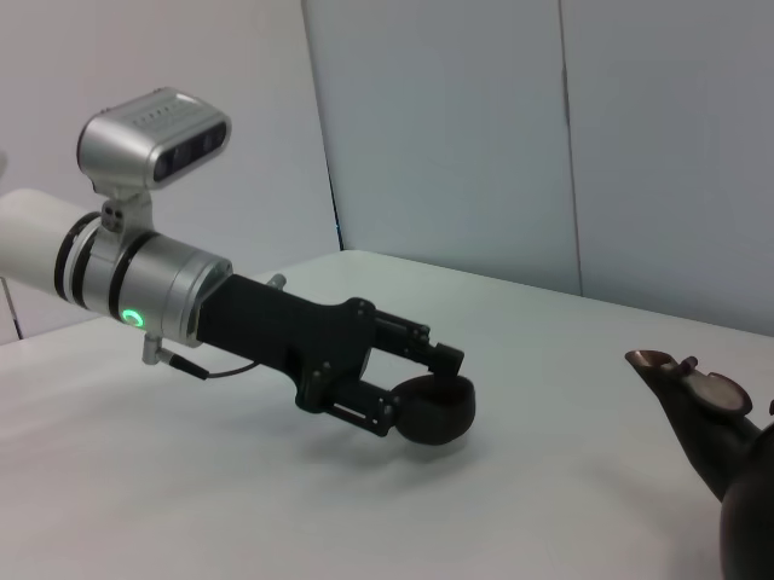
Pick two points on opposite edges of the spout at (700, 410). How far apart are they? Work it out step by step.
Actual size ≈ 3.0 cm
Edges: (673, 427), (739, 387)
Size in pixels = sqrt((739 - 673)^2 + (427 - 387)^2) = 77 px
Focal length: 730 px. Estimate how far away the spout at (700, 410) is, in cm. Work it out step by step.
Distance = focal length * actual size / size in pixels = 730 * 3.0 / 77 = 28.4 cm
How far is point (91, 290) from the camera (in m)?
0.400
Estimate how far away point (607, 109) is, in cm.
61.7
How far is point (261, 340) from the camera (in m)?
0.402
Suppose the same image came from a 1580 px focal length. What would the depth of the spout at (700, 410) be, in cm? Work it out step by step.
Distance = focal length * actual size / size in pixels = 1580 * 3.0 / 77 = 61.6 cm
